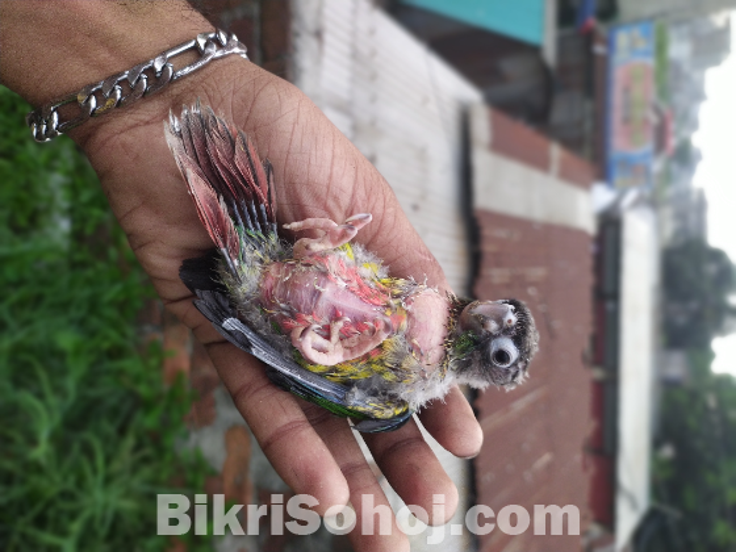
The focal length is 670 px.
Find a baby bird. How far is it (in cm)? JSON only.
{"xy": [330, 297], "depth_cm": 22.1}
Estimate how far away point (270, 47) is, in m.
0.243
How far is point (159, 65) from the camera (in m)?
0.244
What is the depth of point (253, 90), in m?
0.250
